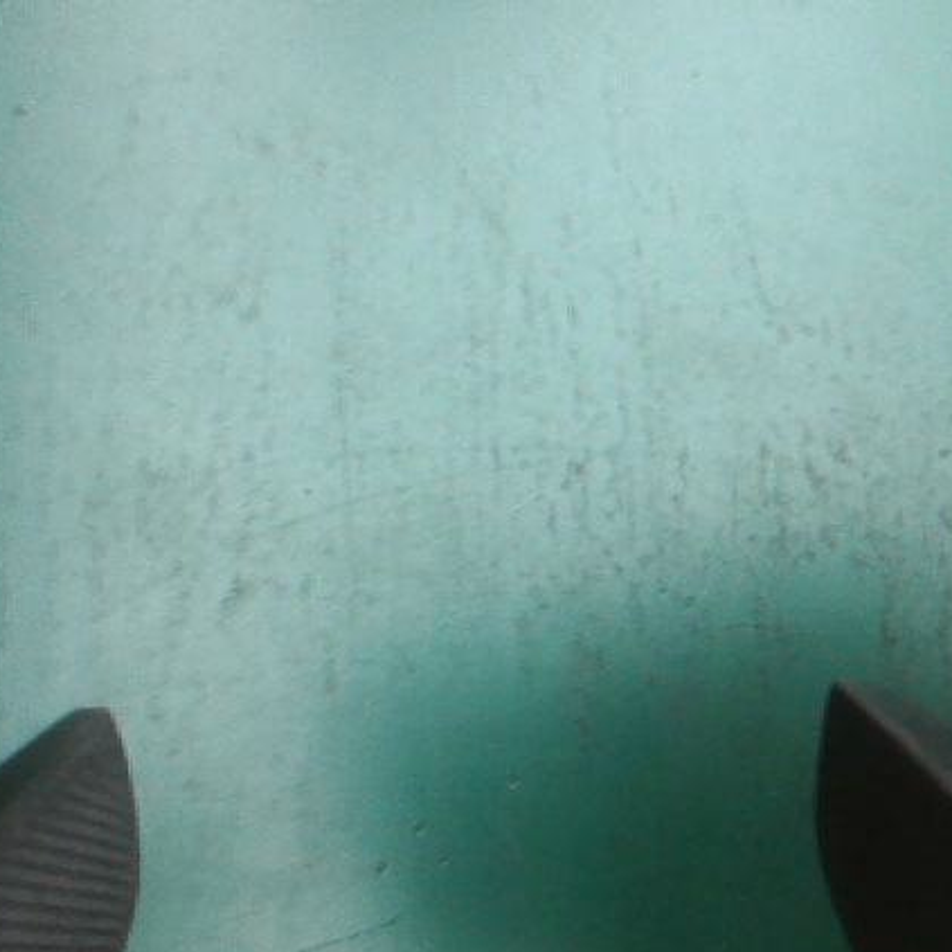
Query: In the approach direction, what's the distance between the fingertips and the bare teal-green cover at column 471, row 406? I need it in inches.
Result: 9.0 inches
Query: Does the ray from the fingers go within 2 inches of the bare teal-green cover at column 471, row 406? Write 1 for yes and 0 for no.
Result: 1
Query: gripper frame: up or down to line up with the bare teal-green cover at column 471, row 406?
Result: down
